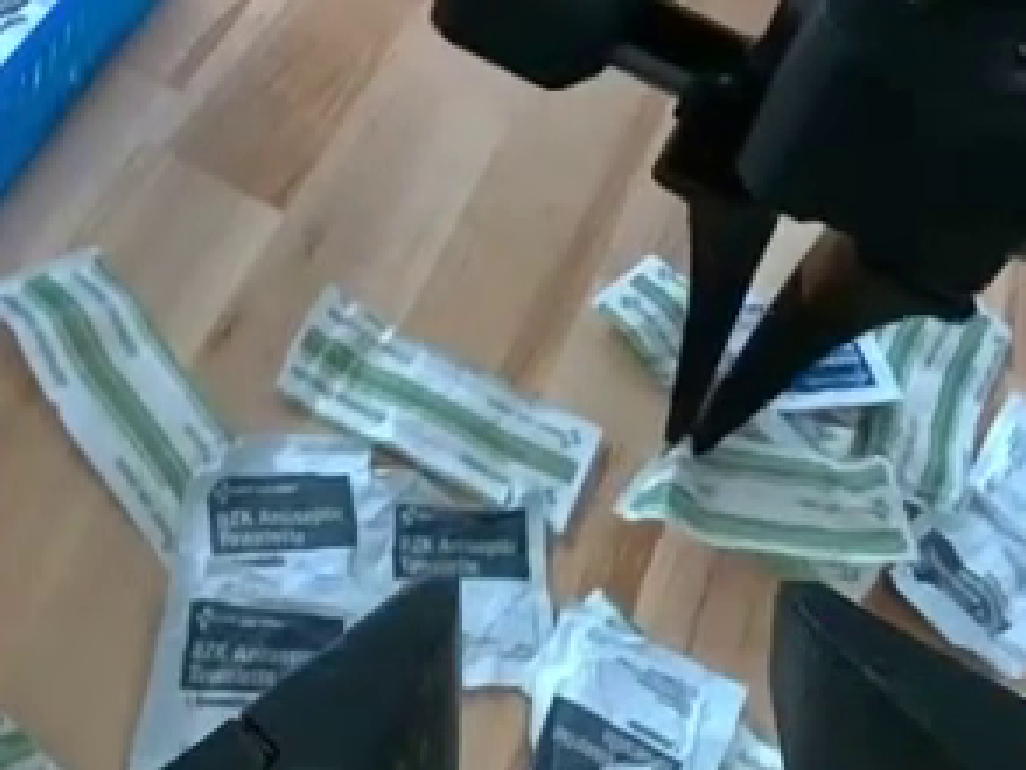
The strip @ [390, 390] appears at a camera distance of 11.9 in.
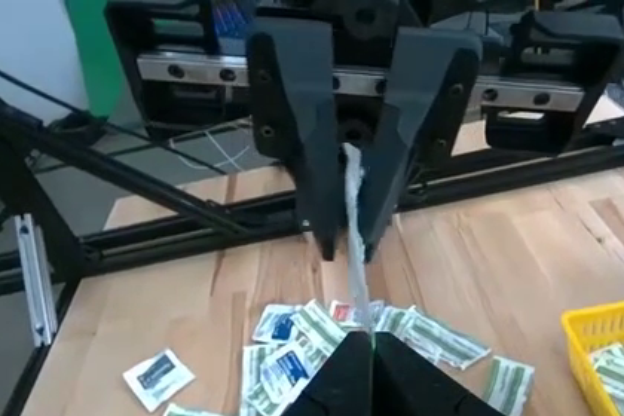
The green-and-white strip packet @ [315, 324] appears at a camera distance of 18.9 in.
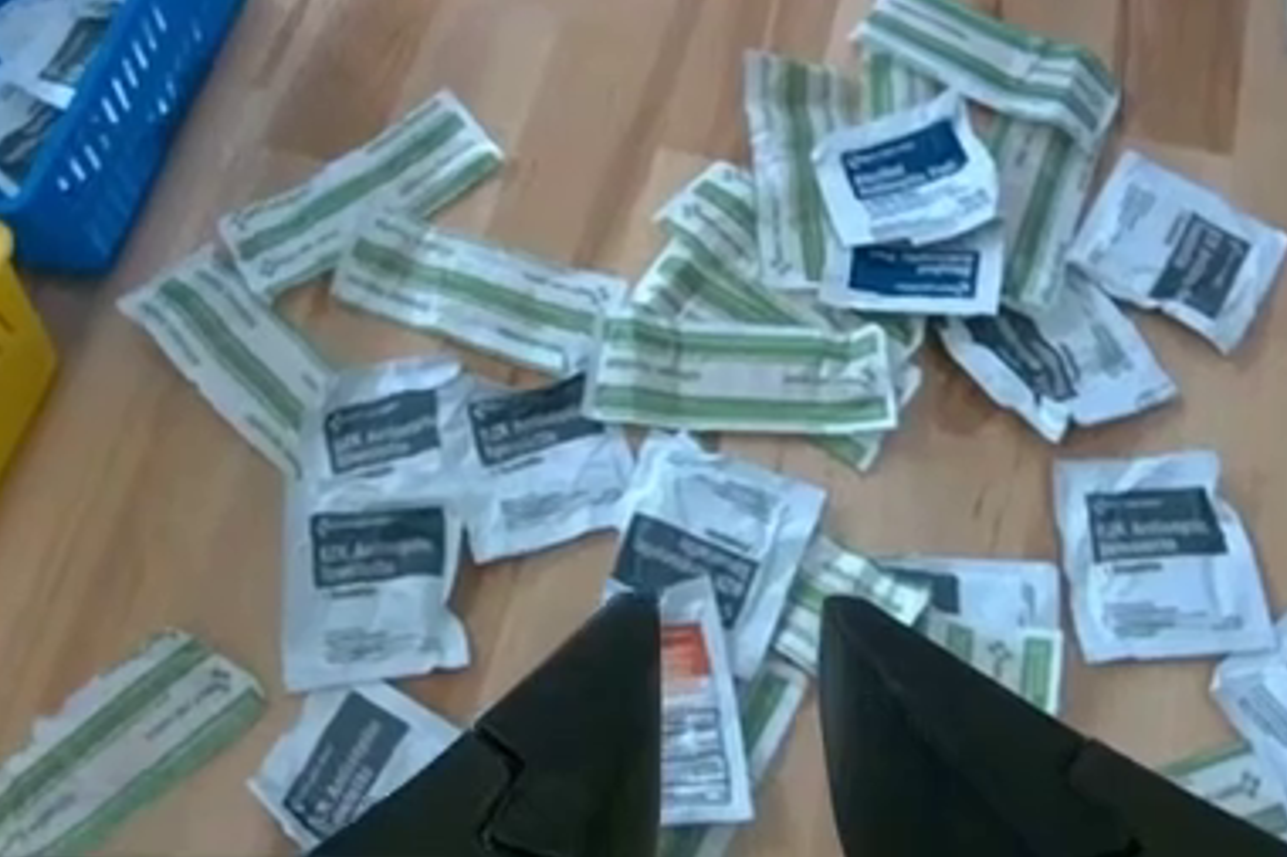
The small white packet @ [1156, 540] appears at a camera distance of 11.6 in.
